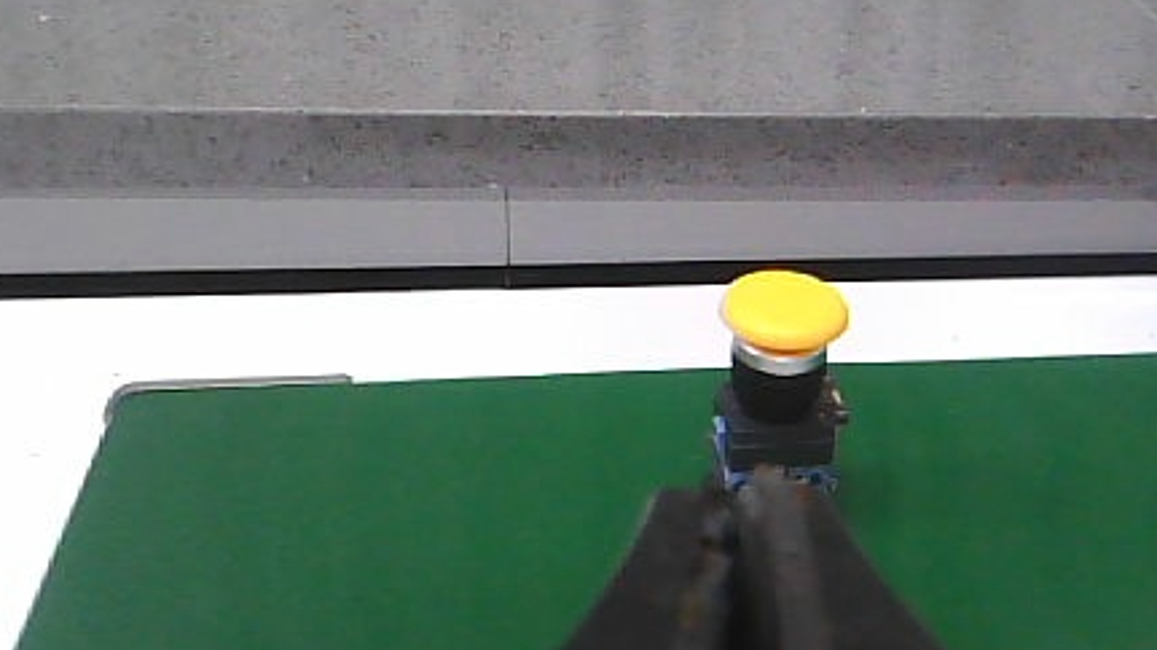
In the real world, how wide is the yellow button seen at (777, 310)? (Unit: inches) 1.4 inches
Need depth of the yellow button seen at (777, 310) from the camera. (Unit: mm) 382 millimeters
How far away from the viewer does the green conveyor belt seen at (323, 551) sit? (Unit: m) 0.391 meters
